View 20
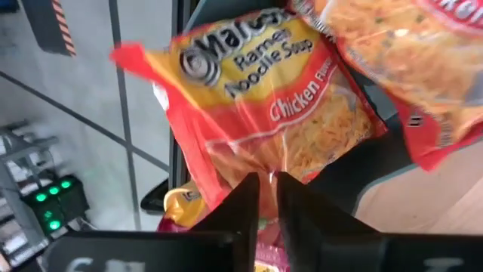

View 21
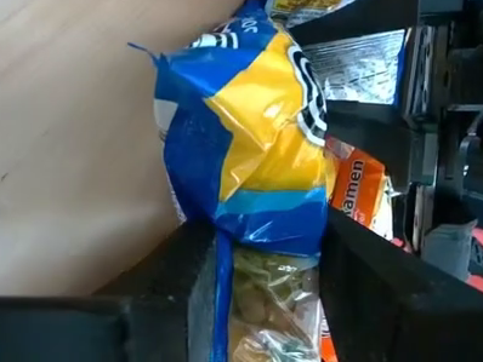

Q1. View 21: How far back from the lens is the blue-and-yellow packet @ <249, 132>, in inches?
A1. The camera sees the blue-and-yellow packet @ <249, 132> at a depth of 3.1 inches.

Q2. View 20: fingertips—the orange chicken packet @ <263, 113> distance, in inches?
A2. Straight-line range from the fingertips to the orange chicken packet @ <263, 113>: 1.5 inches.

